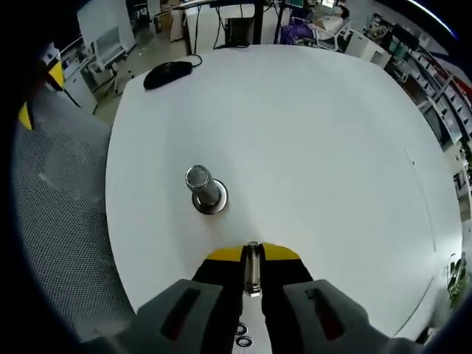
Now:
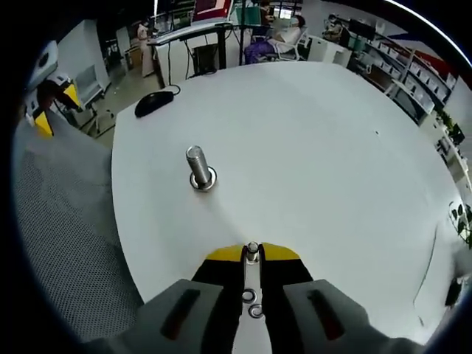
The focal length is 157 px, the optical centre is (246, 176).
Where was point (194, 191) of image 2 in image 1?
[197, 206]
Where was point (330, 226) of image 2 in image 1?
[343, 273]
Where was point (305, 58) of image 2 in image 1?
[343, 50]
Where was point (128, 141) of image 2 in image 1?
[131, 119]
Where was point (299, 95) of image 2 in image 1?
[343, 95]
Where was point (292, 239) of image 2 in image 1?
hidden
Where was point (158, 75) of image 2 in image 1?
[187, 41]
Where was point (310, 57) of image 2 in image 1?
[348, 51]
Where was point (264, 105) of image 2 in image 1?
[302, 99]
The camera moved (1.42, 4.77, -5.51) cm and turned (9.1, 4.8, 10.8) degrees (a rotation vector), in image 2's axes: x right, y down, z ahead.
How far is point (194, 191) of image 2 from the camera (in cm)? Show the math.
Same point in image 1: (197, 206)
Lens distortion: small
With the camera's turn undone = (197, 206) rotated by (-9.1, -4.8, -10.8) degrees = (189, 245)
Parallax in y = 245 - 191 = 54 px
Pixels from centre = 245 - 176 = 69 px
Depth = (focal length · move down - pixels from centre · move ahead) / parallax = (157 · 4.77 - 69 · (-5.51)) / 54 = (748.89 - (-380.19)) / 54 = 1129.08 / 54 = 20.9 cm
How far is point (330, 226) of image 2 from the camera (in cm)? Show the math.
Same point in image 1: (343, 273)
Lens distortion: too large to triangulate
Depth ≈ 18.1 cm
